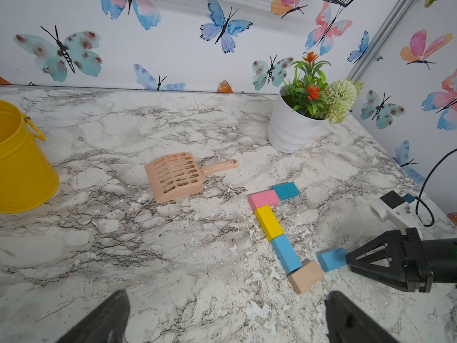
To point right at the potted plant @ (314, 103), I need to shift 19cm to the right and 4cm up.
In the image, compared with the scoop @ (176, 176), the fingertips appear lower.
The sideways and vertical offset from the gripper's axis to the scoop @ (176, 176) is 9cm to the left and 7cm down.
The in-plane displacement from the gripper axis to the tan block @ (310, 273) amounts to 14cm to the right and 19cm down.
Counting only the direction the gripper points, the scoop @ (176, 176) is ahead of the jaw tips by 28cm.
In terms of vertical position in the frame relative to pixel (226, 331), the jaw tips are further up.
